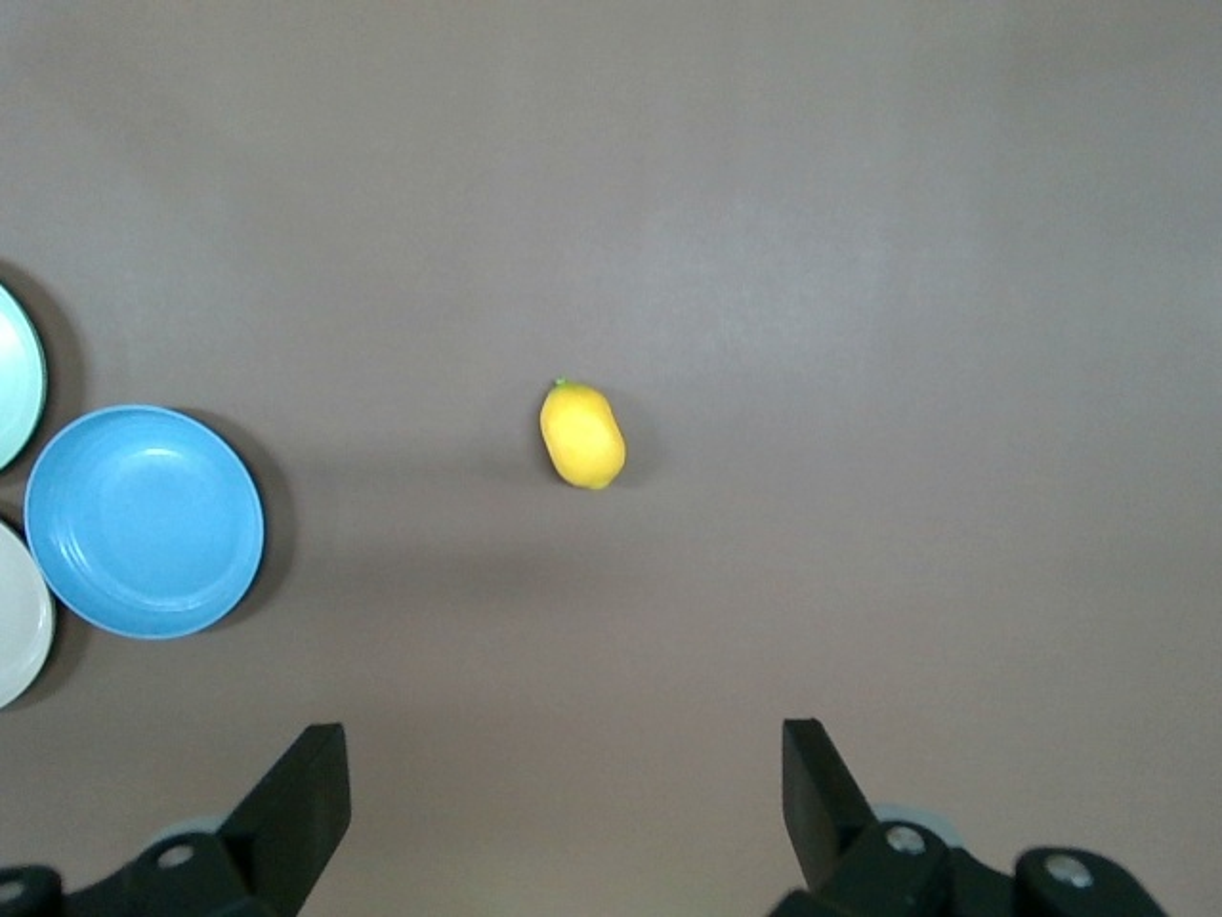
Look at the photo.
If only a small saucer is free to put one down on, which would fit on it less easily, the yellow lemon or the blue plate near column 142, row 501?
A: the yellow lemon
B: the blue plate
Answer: B: the blue plate
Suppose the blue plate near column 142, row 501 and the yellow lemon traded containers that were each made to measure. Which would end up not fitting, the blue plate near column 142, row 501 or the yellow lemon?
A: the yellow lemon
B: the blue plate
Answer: B: the blue plate
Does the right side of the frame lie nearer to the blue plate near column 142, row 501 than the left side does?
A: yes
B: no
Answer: B: no
